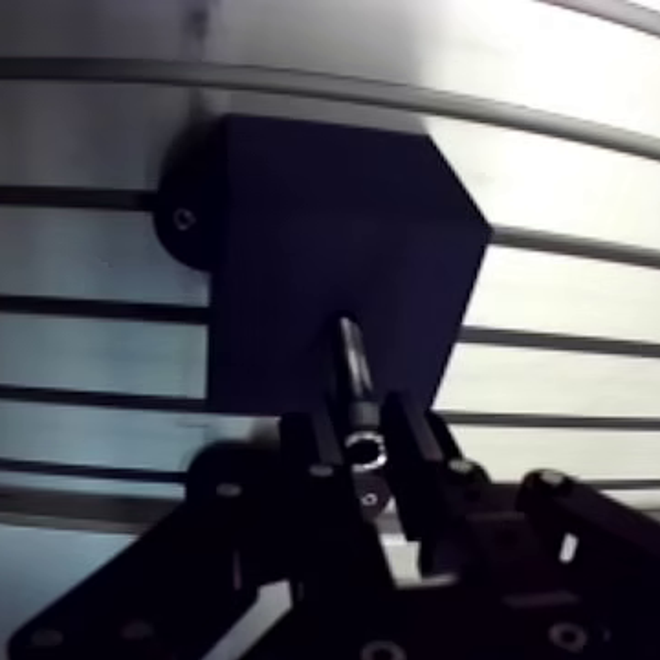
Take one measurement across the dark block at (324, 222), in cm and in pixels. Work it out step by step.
Actual span ≈ 8.9 cm
Endpoints: (324, 125), (324, 398)
Span in the image = 398 - 125 = 273 px
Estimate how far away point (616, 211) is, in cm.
25.4
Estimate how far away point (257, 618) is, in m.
0.41
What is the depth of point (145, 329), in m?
0.29
